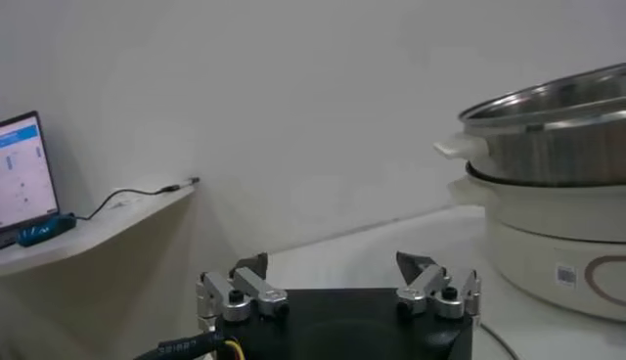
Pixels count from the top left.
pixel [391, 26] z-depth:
25.2 in
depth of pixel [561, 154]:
11.3 in
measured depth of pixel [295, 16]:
25.7 in
